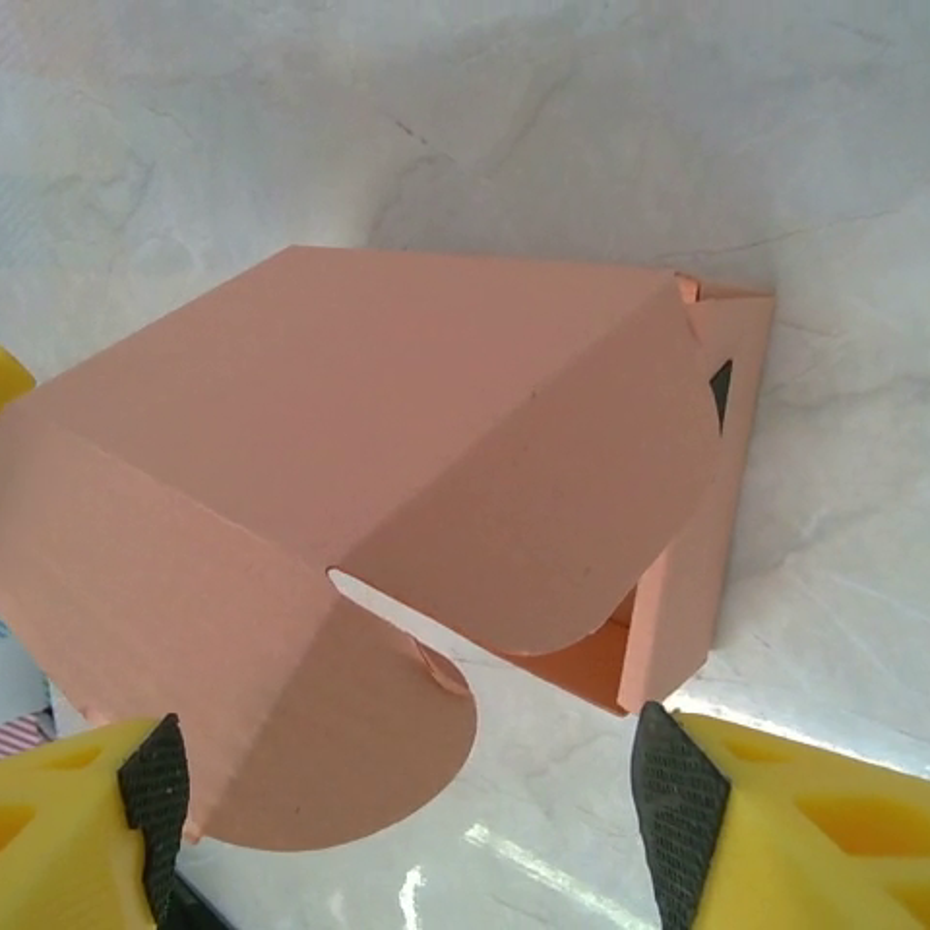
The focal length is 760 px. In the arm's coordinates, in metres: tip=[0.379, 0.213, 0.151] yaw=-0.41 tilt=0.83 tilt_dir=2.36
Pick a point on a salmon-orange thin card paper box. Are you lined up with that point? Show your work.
Salmon-orange thin card paper box: at (504, 440)
Spot straight below the gripper: (810, 531)
Gap right in the picture ≈ -0.015 m
Gap up in the picture ≈ 0.033 m
Picture right, in the arm's axes = (cos(yaw), sin(yaw)) = (cos(-0.41), sin(-0.41)) = (0.917, -0.399)
Picture up, in the arm's axes = (-sin(yaw), cos(yaw)) = (0.399, 0.917)
Move = gap right * picture right + gap up * picture up = -0.015 * (0.917, -0.399) + 0.033 * (0.399, 0.917) = (-0.001, 0.036) m
Target = tip + move = (0.379, 0.213) + (-0.001, 0.036) = (0.378, 0.249) m
Length of the move = sqrt((-0.001)^2 + 0.036^2) = 0.036 m
Lined up (within 0.02 m)? 0.036 >= 0.02, so no
